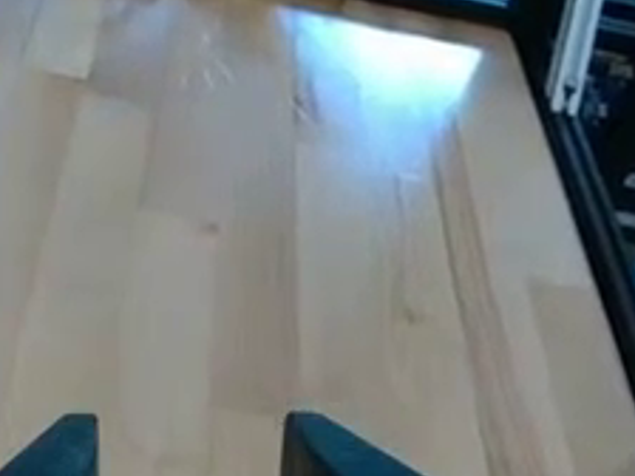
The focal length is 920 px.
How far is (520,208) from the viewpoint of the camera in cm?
65.9

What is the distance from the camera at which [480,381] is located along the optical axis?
20.69 inches

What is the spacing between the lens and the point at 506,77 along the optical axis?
31.06 inches

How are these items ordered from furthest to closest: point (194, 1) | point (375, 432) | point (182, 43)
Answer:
point (194, 1) → point (182, 43) → point (375, 432)

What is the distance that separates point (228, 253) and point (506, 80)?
34.5cm

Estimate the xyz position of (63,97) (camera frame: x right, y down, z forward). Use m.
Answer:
(-0.166, -0.093, 0.588)

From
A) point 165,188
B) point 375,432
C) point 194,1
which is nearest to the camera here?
point 375,432

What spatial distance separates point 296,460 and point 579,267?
0.554 meters

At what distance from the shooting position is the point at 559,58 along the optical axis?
783mm

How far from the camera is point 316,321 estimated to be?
515mm

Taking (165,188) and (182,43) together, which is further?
(182,43)

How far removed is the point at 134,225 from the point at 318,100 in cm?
20.7

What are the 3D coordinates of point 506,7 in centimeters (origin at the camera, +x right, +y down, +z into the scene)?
(15.2, -19.4, 84.0)

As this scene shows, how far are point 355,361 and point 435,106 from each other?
27.9cm

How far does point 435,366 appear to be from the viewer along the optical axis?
52.1cm

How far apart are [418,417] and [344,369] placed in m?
0.044

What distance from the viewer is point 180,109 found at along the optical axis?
62.0 cm

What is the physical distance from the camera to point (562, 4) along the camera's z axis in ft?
2.649

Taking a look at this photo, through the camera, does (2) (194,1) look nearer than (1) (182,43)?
No

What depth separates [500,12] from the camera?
0.839m

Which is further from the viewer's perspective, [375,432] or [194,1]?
[194,1]

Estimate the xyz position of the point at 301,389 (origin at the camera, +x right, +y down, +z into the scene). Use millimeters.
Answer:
(-9, 78, 477)

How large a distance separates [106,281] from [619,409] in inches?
11.39
